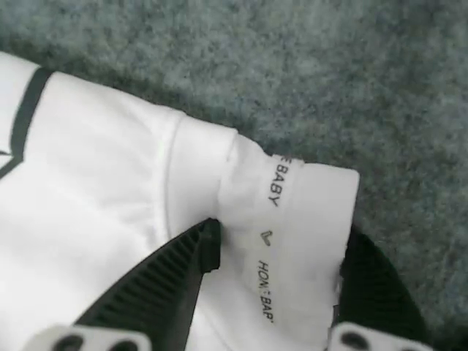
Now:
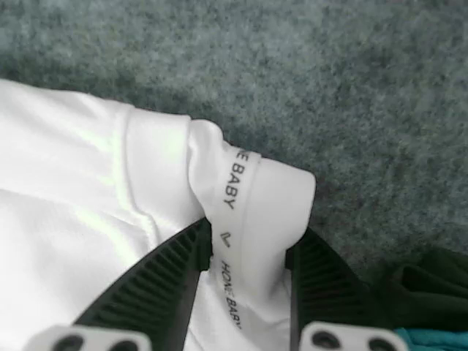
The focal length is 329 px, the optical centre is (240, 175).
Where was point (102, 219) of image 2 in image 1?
hidden
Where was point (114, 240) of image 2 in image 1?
hidden
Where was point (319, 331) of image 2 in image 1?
on the gripper
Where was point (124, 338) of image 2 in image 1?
on the gripper
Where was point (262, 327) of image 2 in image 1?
out of view
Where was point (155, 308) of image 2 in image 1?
on the gripper
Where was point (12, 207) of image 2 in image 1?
[97, 256]
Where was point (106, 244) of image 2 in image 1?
hidden
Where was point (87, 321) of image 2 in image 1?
on the gripper
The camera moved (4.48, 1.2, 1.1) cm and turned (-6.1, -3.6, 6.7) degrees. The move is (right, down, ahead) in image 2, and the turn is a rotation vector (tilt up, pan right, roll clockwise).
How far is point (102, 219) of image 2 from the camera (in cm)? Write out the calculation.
Same point in image 1: hidden, so can't triangulate
Depth: about 13.5 cm
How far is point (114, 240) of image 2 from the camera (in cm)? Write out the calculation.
Same point in image 1: hidden, so can't triangulate
Depth: about 13.5 cm
